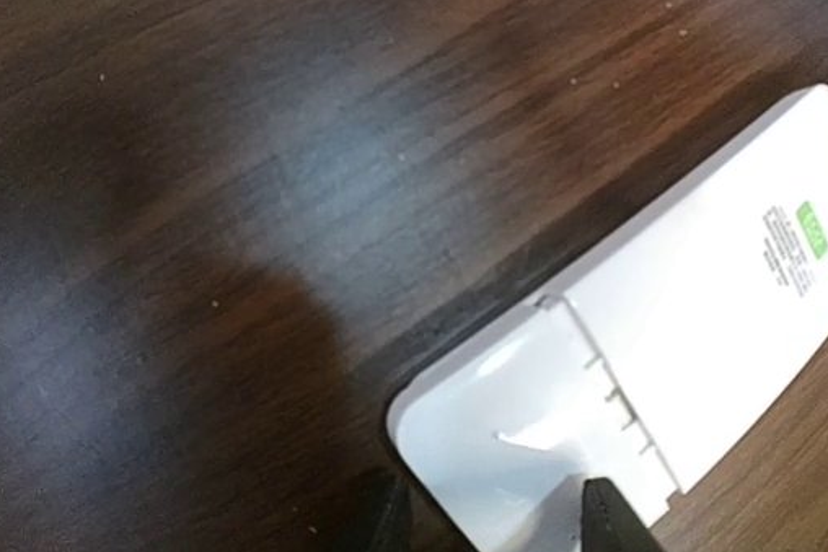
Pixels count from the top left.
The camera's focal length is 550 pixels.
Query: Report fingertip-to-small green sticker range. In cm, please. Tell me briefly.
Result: It measures 9.6 cm.
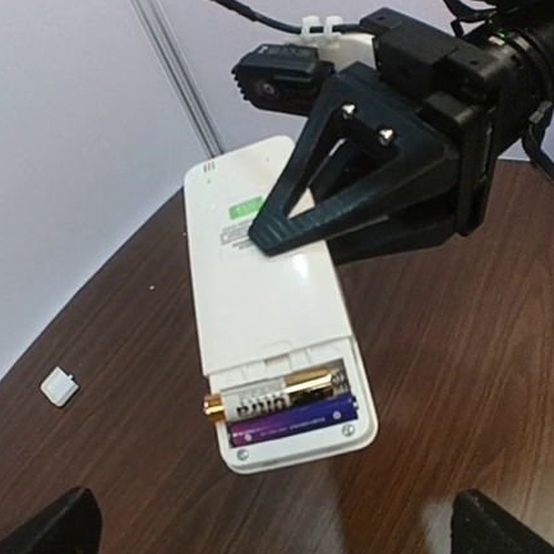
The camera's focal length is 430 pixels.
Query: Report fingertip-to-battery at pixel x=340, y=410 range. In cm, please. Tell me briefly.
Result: It measures 4.7 cm.
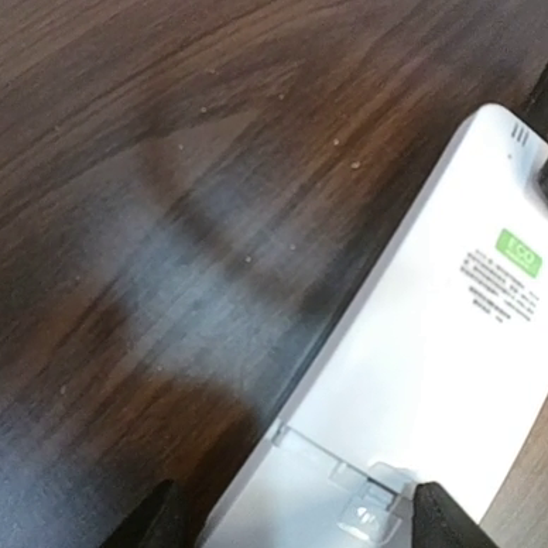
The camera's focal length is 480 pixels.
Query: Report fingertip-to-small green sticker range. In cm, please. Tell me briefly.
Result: It measures 7.9 cm.
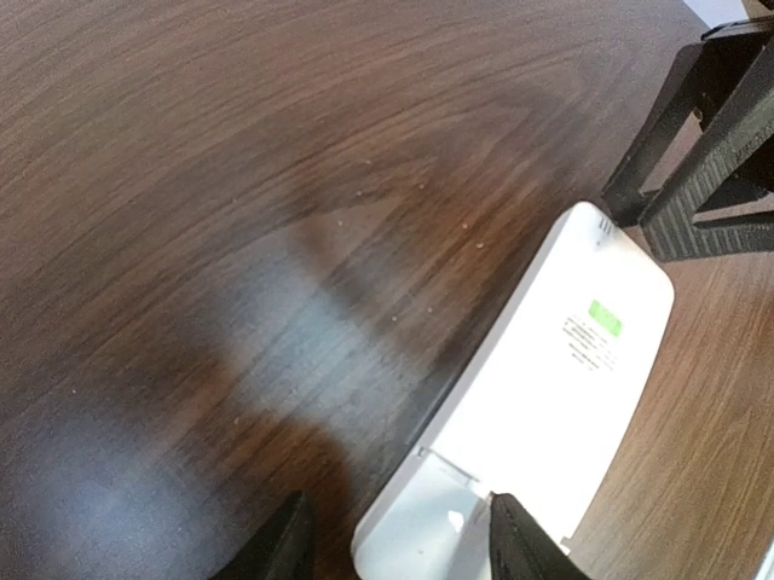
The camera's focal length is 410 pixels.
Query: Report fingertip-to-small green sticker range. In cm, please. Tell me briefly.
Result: It measures 8.4 cm.
